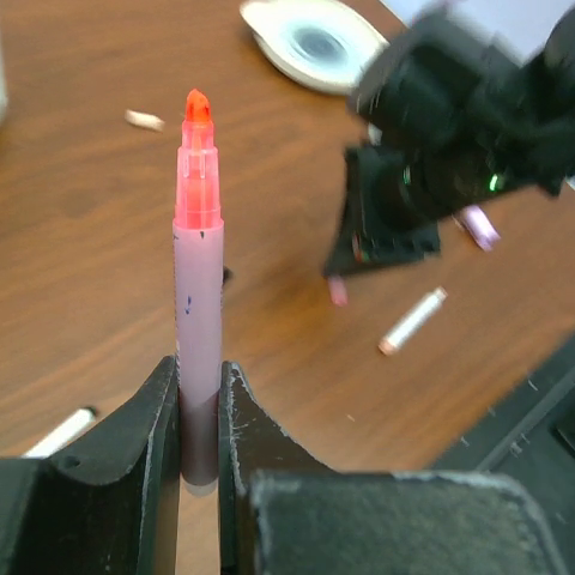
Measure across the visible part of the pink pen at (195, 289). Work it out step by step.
Physical span: about 1.0 cm
Opposite edges: (175, 289), (222, 289)
Apparent span = 222 - 175 = 47 px
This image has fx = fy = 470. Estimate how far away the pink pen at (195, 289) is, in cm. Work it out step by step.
Distance = focal length * physical span / apparent span = 470 * 1.0 / 47 = 10.0 cm
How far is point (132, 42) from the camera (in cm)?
56.4
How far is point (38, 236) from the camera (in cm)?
41.6
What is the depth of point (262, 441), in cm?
8.3
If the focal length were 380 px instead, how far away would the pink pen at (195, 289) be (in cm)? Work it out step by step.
Distance = focal length * physical span / apparent span = 380 * 1.0 / 47 = 8.1 cm
